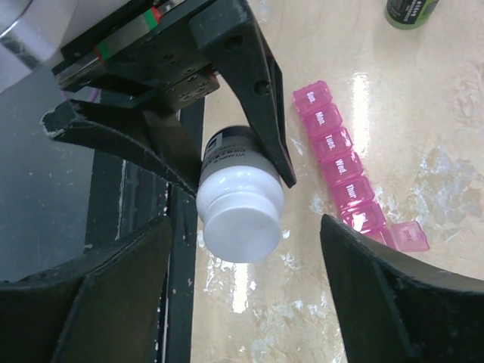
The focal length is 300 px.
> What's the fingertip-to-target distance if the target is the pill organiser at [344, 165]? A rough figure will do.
19 centimetres
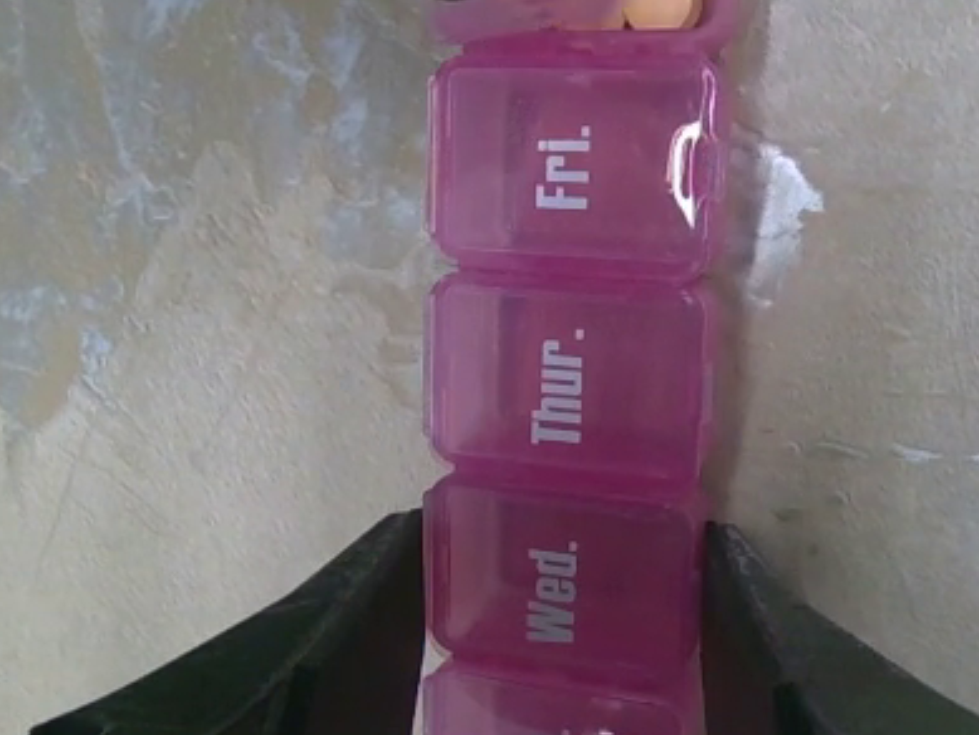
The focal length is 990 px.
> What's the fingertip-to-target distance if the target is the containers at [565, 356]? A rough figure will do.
3 centimetres
